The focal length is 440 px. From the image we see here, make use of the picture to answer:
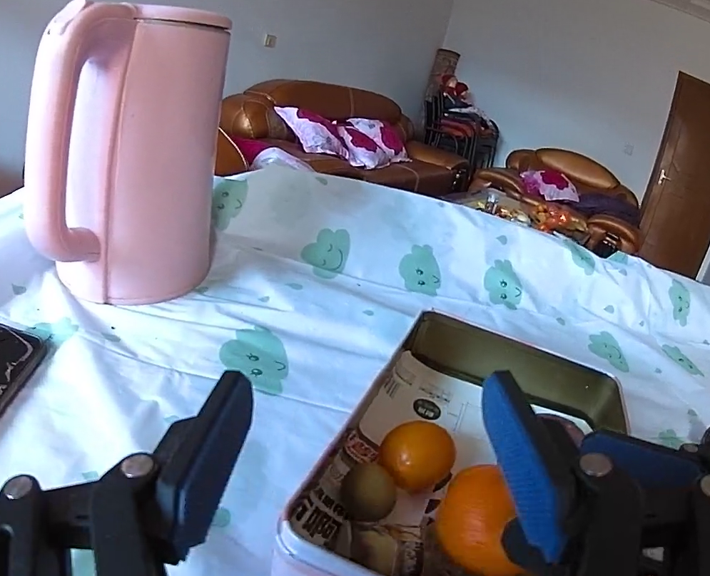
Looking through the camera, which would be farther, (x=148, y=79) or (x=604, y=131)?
(x=604, y=131)

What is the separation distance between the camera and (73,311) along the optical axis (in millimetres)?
258

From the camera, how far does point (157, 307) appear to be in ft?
0.983

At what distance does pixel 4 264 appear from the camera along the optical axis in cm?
26.1

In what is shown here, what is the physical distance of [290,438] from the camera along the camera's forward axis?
22.2 cm

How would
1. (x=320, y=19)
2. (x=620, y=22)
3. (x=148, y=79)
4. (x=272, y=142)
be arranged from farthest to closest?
(x=620, y=22) > (x=320, y=19) > (x=272, y=142) > (x=148, y=79)

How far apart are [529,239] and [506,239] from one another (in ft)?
0.098

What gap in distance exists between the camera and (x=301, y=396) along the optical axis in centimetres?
25.3

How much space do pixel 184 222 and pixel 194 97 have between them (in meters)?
0.094

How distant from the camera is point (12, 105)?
1.463m

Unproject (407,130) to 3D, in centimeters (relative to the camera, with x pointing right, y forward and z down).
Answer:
(46.9, 375.8, -142.2)

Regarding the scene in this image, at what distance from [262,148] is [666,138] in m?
4.009

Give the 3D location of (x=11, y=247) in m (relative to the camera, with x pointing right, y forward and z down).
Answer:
(-0.283, 0.276, -0.029)

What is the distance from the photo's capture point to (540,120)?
3986 millimetres

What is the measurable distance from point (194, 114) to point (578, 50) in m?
4.669

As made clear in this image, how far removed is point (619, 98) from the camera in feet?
11.399

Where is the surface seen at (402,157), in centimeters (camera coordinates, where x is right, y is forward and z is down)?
(36.5, 323.1, -100.2)

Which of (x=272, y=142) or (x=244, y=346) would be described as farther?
(x=272, y=142)

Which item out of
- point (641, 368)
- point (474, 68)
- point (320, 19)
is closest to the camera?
point (641, 368)

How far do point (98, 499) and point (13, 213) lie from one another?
1.241 feet

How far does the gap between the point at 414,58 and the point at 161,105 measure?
442.3 centimetres

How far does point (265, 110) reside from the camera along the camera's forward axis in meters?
2.419

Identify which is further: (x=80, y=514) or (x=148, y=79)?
(x=148, y=79)
